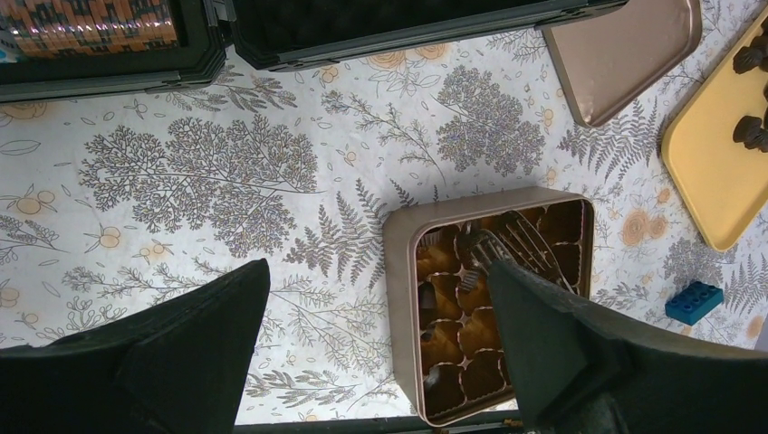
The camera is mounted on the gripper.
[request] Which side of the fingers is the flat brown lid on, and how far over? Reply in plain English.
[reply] The left-right offset of the flat brown lid with respect to the end effector is 24.7 cm right.
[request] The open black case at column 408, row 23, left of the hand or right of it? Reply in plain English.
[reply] To line up with the open black case, the gripper must shift right.
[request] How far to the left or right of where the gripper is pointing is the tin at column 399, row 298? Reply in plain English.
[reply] In the left-right direction, the tin is displaced from the claw by 1.4 cm right.
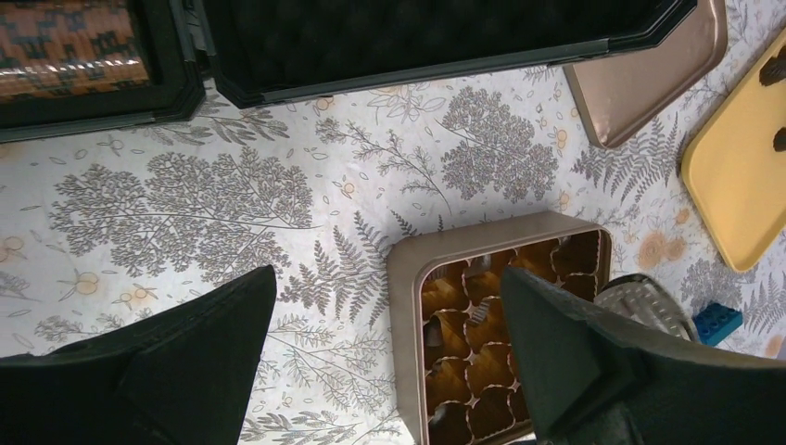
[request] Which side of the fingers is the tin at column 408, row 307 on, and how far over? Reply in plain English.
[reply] The left-right offset of the tin at column 408, row 307 with respect to the end effector is 1.2 cm right.
